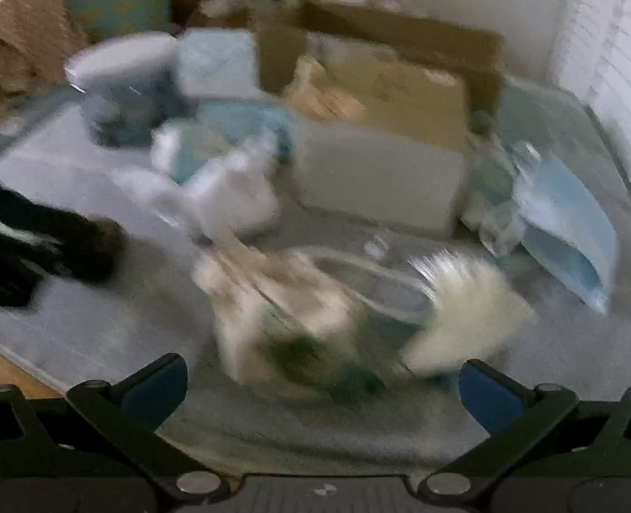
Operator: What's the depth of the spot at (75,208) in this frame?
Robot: 263 mm
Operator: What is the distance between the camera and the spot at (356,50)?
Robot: 323 mm
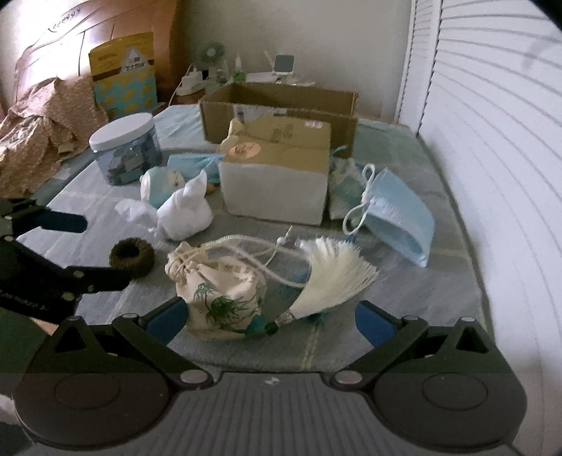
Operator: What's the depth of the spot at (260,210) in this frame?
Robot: 243 mm
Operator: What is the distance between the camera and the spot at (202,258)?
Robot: 178 mm
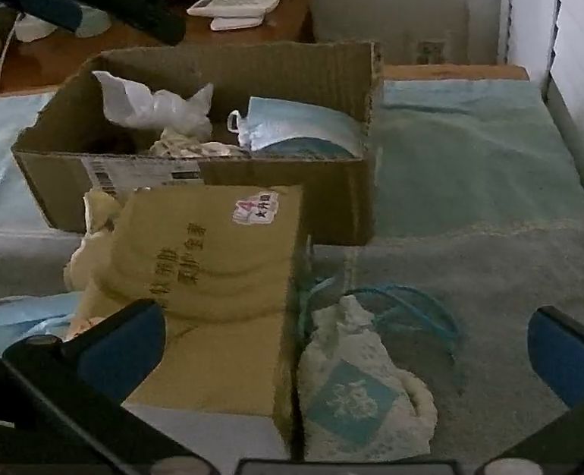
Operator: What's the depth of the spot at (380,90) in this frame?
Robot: 332 mm
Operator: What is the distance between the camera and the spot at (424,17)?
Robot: 953 mm
